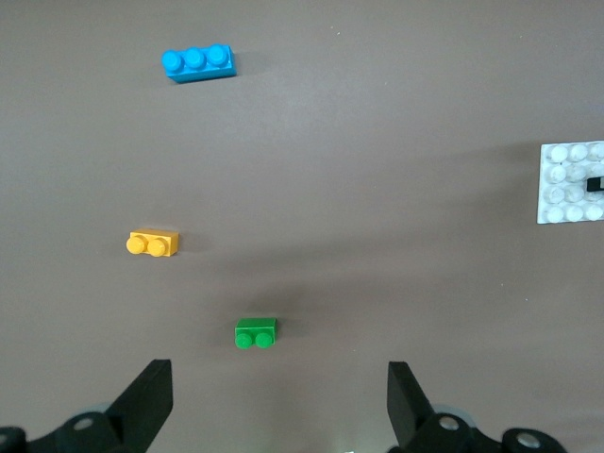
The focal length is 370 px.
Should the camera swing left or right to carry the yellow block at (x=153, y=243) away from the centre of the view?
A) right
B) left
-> A
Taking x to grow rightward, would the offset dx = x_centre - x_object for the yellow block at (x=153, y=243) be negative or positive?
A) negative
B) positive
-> B
